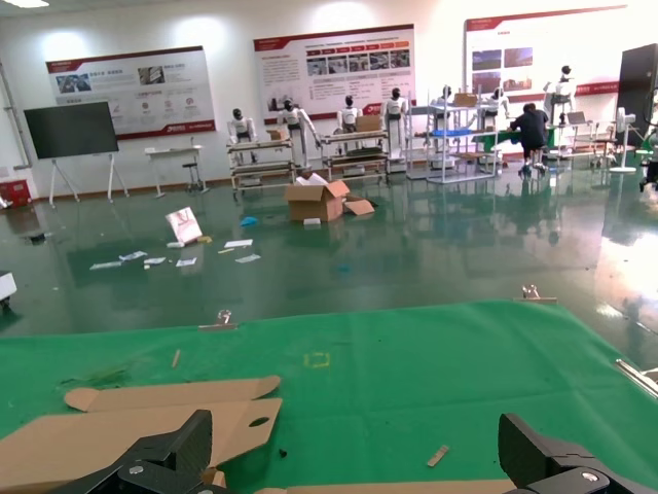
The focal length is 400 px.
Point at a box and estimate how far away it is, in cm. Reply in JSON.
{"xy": [309, 201], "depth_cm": 430.8}
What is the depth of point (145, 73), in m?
6.359
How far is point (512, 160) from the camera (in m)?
6.680
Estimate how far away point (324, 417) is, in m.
0.504
